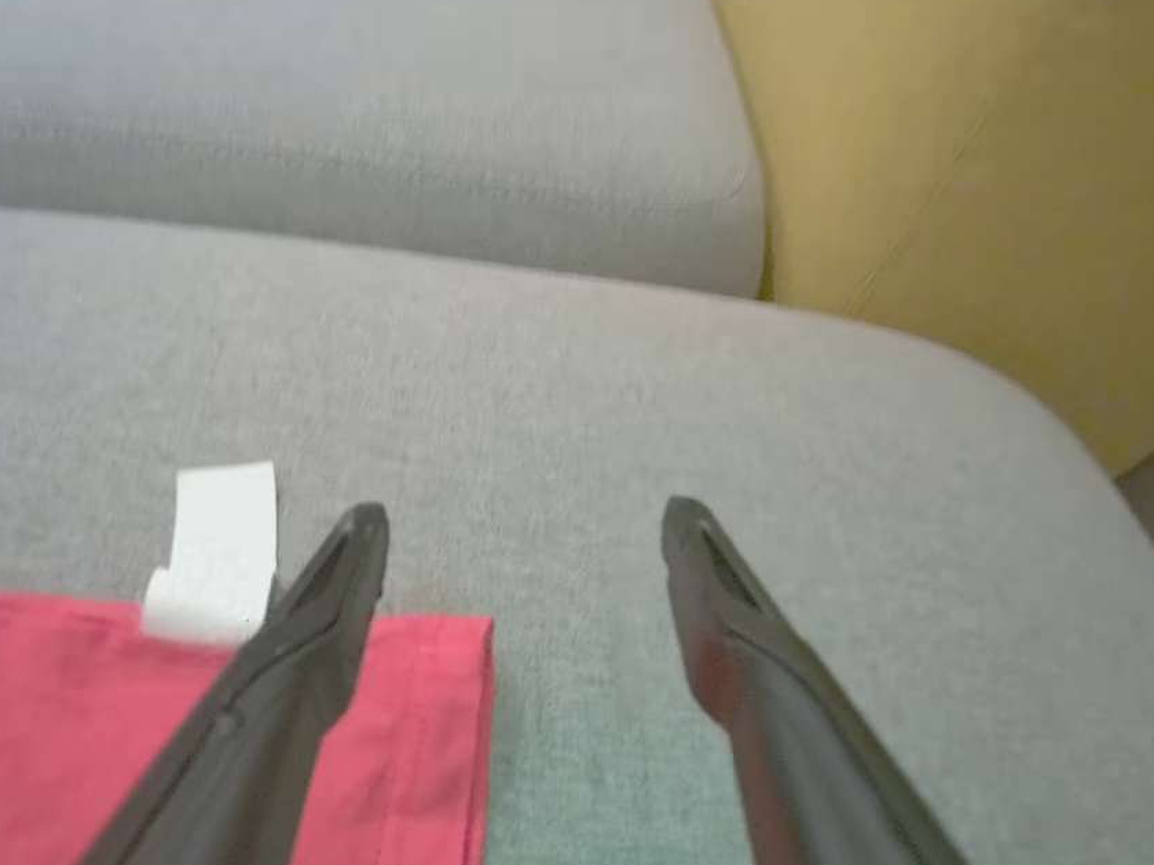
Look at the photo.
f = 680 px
The real width of the white tag at column 216, row 549 is roughly 3 cm.
The image puts the yellow cushion at column 1008, row 125 at a depth of 30 cm.
Measured from the camera, the white tag at column 216, row 549 is 17 cm away.
